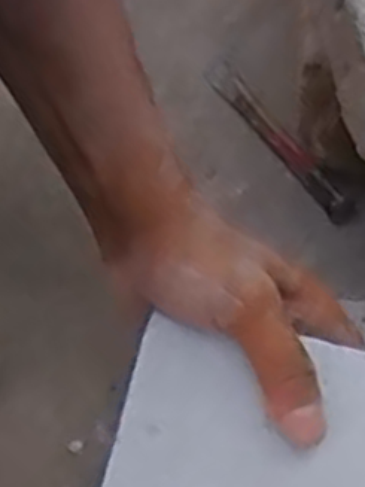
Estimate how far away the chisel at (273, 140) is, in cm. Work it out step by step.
Endpoints: (213, 67), (349, 219)
Physical size ≈ 14.2 cm
Size in pixels = √((349 - 213)² + (219 - 67)²) = 204 px
Focal length ≈ 930 px
Distance from the camera = focal length × physical size / size in pixels = 930 × 14.2 / 204 = 64.7 cm
